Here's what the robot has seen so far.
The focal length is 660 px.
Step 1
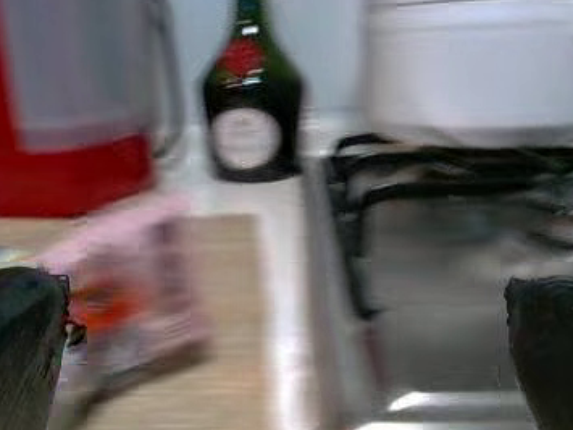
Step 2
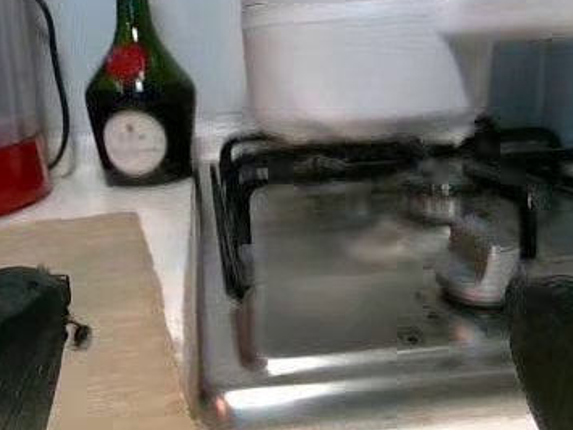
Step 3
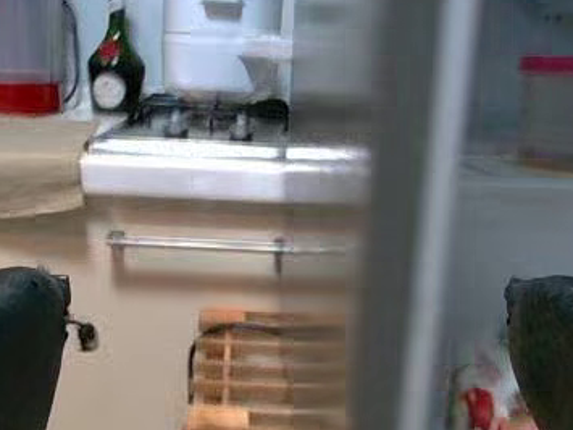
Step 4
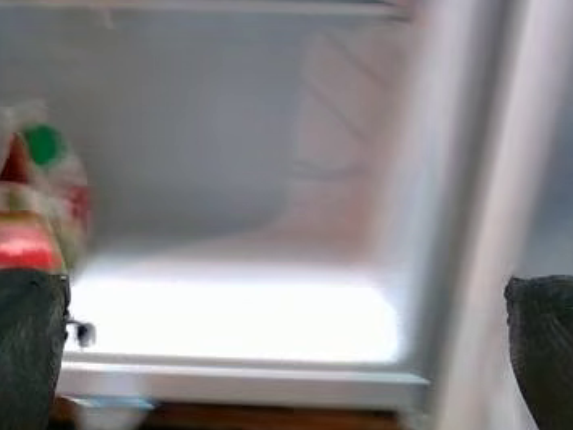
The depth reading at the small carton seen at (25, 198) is 419mm.
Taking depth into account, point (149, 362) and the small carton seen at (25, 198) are 140mm apart.
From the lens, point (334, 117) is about 525mm away.
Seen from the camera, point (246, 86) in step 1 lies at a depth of 543mm.
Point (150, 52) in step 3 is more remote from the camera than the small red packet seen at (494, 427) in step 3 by 753mm.
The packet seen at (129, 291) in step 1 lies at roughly 217mm from the camera.
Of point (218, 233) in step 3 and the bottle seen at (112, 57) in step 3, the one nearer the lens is point (218, 233) in step 3.
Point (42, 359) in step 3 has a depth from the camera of 87mm.
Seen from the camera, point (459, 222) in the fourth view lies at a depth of 343mm.
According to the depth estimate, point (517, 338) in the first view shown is 102mm from the camera.
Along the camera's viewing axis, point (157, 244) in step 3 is 691mm out.
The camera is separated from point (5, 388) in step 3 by 73mm.
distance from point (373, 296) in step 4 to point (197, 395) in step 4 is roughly 138mm
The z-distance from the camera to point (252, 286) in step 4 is 451mm.
